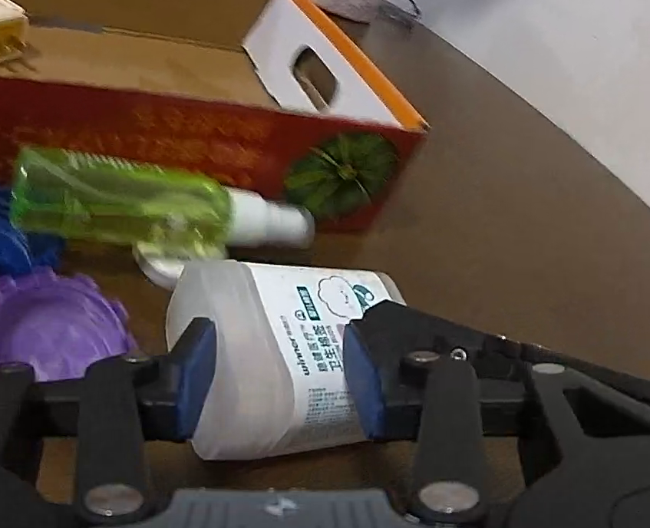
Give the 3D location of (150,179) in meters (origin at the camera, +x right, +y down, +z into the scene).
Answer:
(-0.068, -0.032, 0.214)

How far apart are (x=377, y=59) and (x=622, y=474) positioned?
0.56 m

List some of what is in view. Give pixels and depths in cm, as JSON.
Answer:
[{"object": "matt red cardboard box", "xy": [73, 139], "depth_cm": 20.5}, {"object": "translucent white plastic bottle", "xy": [278, 354], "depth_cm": 15.1}]

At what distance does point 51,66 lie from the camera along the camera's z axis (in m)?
0.32

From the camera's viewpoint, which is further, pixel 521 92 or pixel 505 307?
pixel 521 92

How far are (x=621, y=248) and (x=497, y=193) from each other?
134 millimetres

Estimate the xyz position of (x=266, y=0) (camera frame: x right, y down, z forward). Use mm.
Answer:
(-45, -209, 421)

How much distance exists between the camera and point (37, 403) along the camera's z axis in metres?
0.09

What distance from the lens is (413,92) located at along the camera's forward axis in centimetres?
53.4

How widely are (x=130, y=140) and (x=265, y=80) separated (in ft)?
0.71

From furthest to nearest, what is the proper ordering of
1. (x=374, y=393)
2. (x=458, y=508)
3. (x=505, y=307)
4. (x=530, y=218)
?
(x=530, y=218), (x=505, y=307), (x=374, y=393), (x=458, y=508)

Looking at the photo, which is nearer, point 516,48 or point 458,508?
point 458,508

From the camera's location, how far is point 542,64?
0.67 m

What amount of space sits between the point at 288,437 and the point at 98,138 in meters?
0.14

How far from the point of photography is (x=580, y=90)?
0.64 m

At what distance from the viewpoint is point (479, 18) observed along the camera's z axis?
0.73 m

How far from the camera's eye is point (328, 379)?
15.4 centimetres

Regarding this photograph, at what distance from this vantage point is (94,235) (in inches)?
8.06
